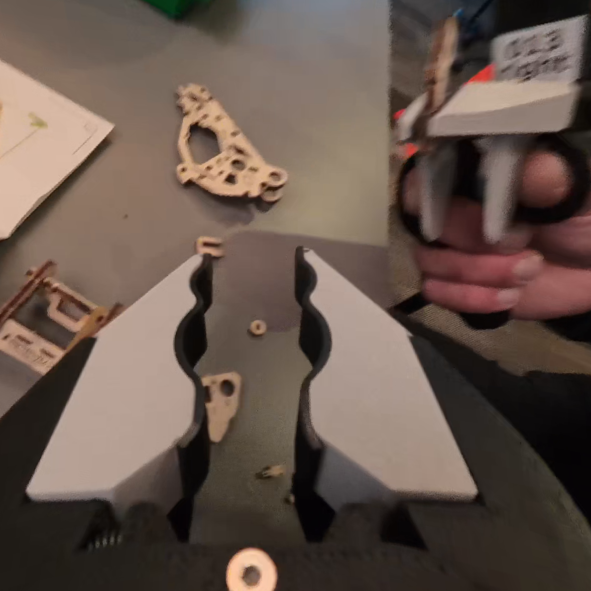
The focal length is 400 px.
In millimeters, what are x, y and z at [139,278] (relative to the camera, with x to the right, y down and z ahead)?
(-78, -8, 190)

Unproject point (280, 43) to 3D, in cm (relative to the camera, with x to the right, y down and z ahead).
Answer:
(-1.6, -20.9, 33.5)

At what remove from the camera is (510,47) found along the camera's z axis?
9.29 inches

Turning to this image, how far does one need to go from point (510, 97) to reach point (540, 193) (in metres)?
0.05

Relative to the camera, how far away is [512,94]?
0.466ft

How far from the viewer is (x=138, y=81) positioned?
0.799ft

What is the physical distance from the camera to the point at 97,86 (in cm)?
22.6

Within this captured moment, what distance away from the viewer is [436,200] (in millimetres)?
189

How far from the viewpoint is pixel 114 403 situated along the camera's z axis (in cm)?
7.3

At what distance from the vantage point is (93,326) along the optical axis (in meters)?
0.15

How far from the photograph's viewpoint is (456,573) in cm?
5.2

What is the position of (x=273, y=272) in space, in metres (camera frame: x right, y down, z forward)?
(-0.015, -0.013, 0.232)

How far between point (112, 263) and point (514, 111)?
0.563ft

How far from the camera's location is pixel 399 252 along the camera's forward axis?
1.40 meters
